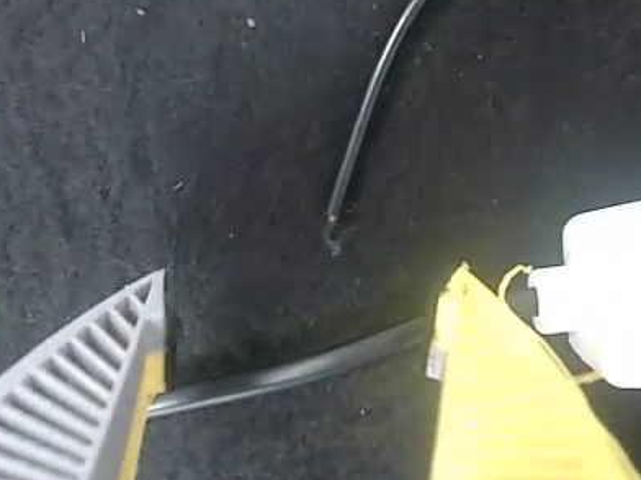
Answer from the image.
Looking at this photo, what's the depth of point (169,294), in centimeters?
13.9 cm
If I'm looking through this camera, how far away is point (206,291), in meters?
0.140 m
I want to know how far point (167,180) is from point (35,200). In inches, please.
1.0 in
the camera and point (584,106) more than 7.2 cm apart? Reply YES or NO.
YES
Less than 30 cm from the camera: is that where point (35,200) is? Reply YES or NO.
YES
